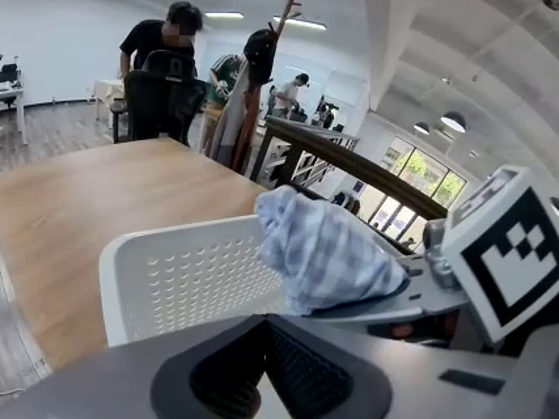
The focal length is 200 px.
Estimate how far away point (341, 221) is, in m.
0.14
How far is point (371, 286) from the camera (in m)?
0.13
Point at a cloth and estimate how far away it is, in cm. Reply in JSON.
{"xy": [326, 257], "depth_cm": 13.1}
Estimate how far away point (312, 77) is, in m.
4.13
